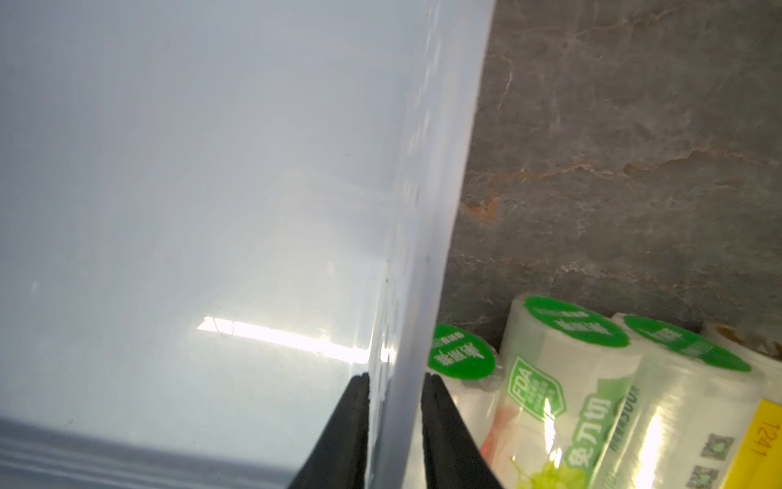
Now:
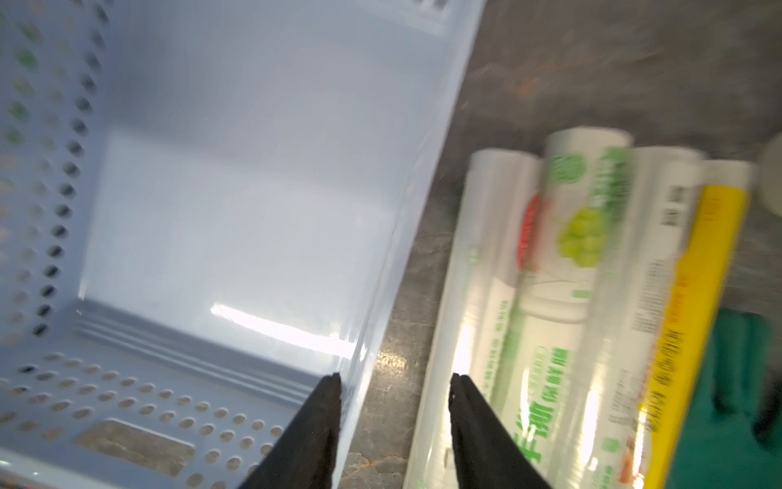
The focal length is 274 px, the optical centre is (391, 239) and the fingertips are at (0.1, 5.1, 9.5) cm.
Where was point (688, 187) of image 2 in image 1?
[733, 436]
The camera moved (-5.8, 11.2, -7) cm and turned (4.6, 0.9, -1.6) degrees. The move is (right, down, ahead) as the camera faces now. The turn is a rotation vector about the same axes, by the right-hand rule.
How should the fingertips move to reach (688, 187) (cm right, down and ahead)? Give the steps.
Same point in image 1: (733, 436)
Lens distortion: small
Corrected for the turn = (733, 436) rotated by (-4.6, -0.9, 1.6) degrees = (738, 477)
Disparity in y = 477 - 187 = 290 px
Pixels from centre = 477 - 239 = 238 px
Depth = (focal length × move down - pixels from centre × move ahead) / disparity = (274 × 11.2 - 238 × (-7)) / 290 = (3068.8 - (-1666)) / 290 = 4734.8 / 290 = 16.3 cm
Right of the camera ≈ 17.7 cm
Down from the camera ≈ -2.9 cm
Offset = (right, down, depth) - fingertips = (17.7, -2.9, 16.3) - (0.1, 5.1, 9.5) = (17.6, -8.0, 6.8) cm
Would closing now pinch that exact spot? no
